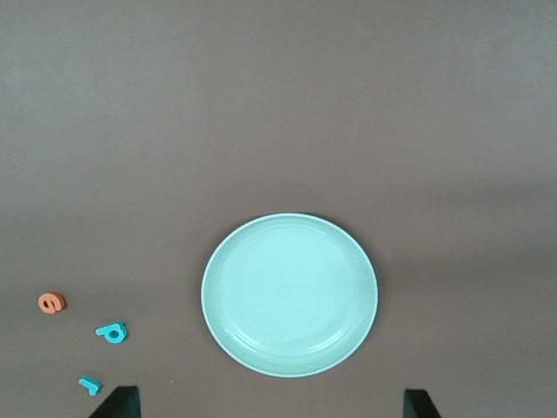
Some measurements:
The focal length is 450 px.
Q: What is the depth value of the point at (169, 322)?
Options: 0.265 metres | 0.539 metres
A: 0.539 metres
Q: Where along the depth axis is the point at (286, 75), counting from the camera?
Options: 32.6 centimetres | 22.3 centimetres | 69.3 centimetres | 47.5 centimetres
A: 47.5 centimetres
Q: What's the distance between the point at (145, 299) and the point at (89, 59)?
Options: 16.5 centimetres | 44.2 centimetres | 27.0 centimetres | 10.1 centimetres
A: 27.0 centimetres
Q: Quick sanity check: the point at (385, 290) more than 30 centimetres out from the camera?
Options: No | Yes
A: Yes
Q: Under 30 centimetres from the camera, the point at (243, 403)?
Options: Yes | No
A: No
